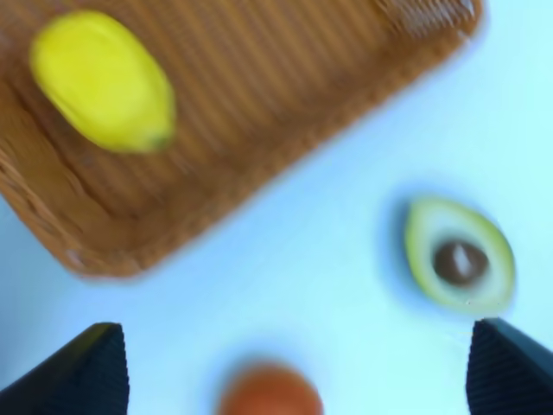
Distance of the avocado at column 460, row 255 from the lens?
346 millimetres.
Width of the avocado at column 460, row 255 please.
76 millimetres.
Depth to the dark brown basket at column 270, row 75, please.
354 millimetres.
